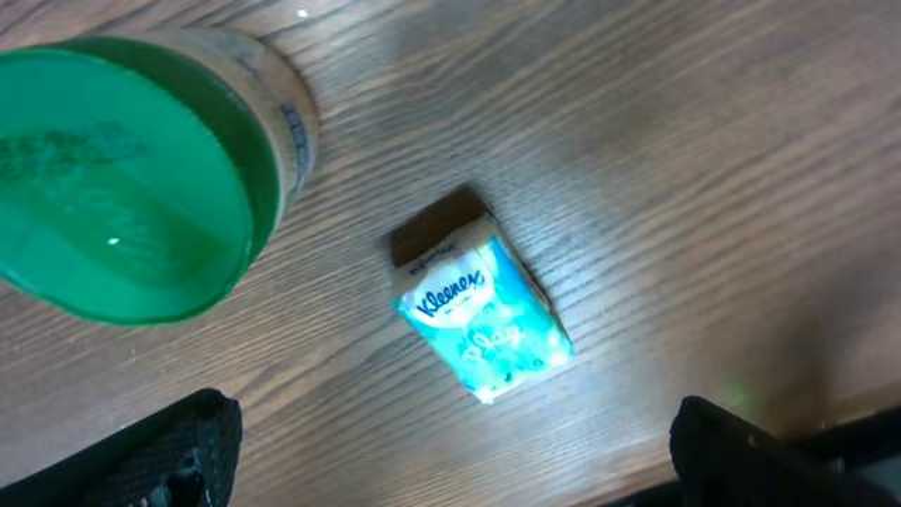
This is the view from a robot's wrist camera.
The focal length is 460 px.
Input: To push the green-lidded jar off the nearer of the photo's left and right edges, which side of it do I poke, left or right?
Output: Right
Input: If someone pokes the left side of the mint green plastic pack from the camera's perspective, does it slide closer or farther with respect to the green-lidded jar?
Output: Farther
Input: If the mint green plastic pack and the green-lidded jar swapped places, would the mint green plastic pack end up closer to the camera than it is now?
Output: Yes
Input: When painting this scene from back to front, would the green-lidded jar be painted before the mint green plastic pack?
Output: No
